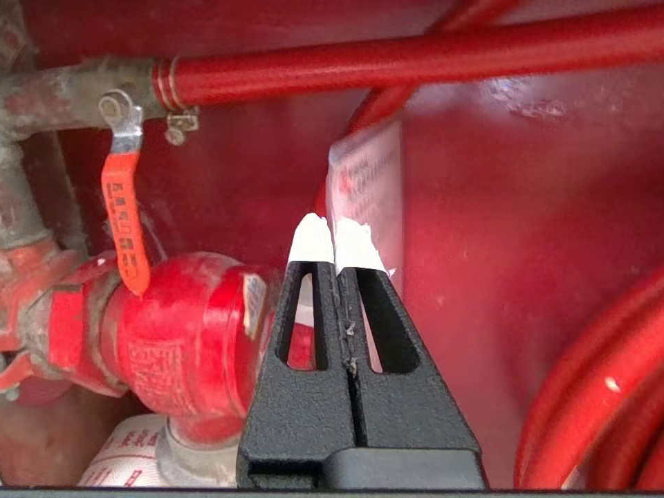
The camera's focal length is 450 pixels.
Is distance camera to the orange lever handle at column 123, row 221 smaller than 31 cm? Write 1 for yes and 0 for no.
1

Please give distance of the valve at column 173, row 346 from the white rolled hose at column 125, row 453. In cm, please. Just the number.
20.7

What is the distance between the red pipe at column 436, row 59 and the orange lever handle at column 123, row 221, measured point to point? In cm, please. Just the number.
16.5

